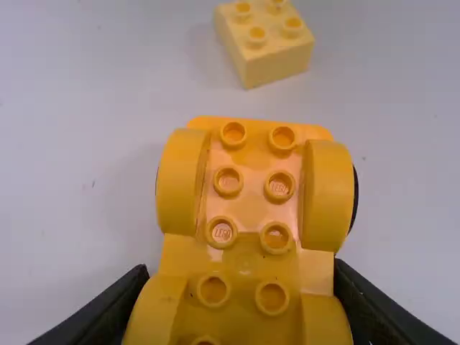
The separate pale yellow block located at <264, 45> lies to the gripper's right.
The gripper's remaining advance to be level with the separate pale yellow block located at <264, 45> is 5.7 centimetres.
